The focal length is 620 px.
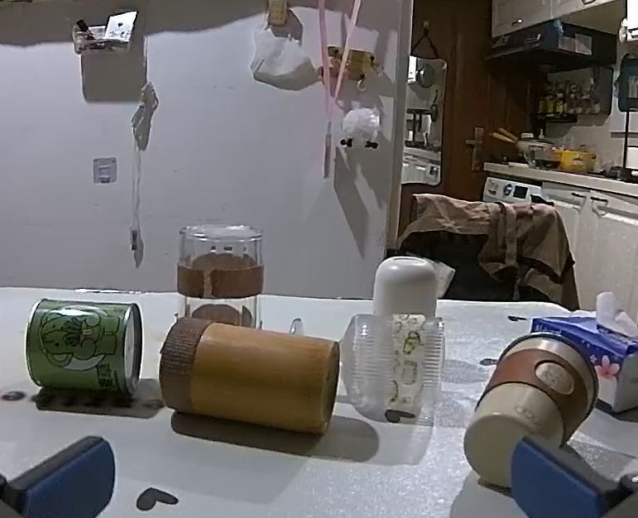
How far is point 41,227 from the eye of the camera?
130.0 centimetres

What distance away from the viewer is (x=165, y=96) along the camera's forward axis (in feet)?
4.209

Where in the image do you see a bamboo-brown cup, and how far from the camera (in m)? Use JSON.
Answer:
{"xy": [251, 375], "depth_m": 0.404}

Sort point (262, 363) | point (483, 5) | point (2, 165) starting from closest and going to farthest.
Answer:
point (262, 363) → point (2, 165) → point (483, 5)

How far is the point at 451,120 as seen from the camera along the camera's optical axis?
3.462 m

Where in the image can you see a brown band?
(575, 384)

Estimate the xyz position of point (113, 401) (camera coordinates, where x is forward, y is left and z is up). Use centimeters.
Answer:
(45.0, 15.9, -10.9)

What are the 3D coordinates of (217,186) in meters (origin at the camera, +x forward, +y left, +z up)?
(1.334, 0.222, 0.159)

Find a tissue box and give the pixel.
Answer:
(607, 361)

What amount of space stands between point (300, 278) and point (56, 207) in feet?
1.897

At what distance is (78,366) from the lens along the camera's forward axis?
43.2 centimetres

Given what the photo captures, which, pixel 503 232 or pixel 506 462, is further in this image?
pixel 503 232

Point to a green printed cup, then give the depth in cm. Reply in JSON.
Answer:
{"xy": [83, 344], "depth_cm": 43.2}

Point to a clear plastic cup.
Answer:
(396,366)

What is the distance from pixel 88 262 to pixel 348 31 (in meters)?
0.773

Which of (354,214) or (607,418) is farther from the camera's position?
(354,214)

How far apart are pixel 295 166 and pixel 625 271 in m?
1.331

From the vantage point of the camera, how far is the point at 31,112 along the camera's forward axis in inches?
49.16

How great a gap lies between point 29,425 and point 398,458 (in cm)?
26.1

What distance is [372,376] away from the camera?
457 millimetres

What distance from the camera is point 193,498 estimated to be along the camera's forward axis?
33.2 cm

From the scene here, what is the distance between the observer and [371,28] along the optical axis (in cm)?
129.9
